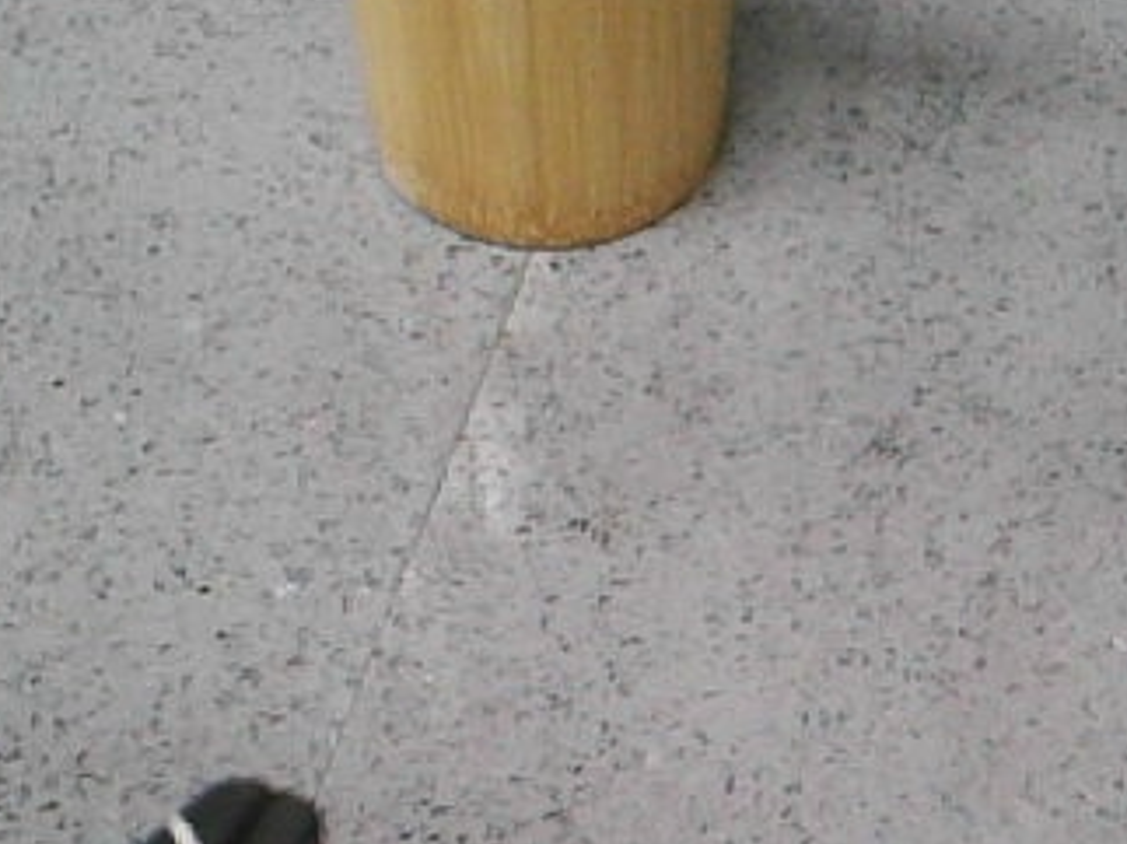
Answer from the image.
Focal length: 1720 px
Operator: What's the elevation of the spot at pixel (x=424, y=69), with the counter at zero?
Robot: Measured up from the counter, the spot at pixel (x=424, y=69) is at 0.05 m.
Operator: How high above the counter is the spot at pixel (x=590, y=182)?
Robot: The spot at pixel (x=590, y=182) is 0.02 m above the counter.
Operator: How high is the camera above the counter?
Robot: The lens's height over the counter is 0.28 m.
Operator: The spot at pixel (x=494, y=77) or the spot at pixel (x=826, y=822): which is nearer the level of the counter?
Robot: Of the spot at pixel (x=494, y=77) and the spot at pixel (x=826, y=822), the spot at pixel (x=826, y=822) is lower.
